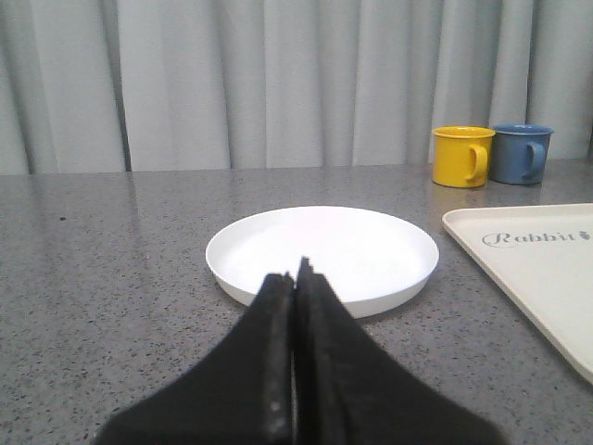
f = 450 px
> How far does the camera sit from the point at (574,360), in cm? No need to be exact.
24 cm
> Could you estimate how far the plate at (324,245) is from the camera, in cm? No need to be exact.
42 cm
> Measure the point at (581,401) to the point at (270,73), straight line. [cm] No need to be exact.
55 cm
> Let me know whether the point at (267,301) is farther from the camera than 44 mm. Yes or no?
Yes
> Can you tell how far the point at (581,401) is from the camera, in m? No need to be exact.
0.23 m
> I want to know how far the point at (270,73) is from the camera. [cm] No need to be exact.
66 cm
